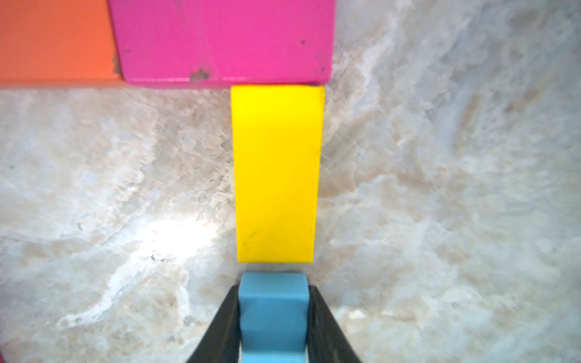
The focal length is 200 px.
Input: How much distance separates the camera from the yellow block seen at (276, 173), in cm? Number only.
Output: 6.9
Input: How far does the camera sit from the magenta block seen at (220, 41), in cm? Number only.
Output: 6.0
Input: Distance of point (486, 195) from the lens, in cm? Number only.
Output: 8.9
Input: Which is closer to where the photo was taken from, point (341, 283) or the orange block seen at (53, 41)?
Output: orange block seen at (53, 41)
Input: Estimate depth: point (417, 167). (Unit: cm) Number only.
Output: 8.5
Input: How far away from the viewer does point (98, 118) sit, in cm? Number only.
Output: 7.7
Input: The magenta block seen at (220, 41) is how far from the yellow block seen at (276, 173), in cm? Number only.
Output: 4.0
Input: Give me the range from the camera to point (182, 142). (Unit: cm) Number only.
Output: 8.0
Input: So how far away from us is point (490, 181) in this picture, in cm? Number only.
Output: 8.7
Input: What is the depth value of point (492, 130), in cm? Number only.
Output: 8.2
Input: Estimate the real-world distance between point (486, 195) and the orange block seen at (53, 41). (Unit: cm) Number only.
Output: 16.5
